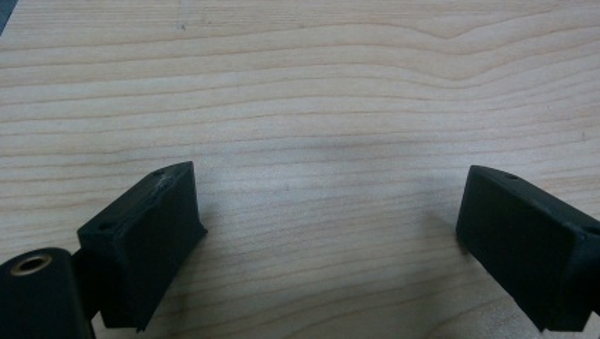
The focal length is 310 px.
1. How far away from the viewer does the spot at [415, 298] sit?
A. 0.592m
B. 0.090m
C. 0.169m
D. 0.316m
B
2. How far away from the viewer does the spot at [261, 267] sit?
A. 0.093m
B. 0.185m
A
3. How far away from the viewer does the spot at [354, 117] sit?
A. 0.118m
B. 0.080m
A
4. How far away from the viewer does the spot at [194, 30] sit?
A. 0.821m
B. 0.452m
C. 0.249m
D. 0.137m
D
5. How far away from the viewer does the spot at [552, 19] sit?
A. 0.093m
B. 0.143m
B
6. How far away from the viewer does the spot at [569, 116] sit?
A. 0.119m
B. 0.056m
A
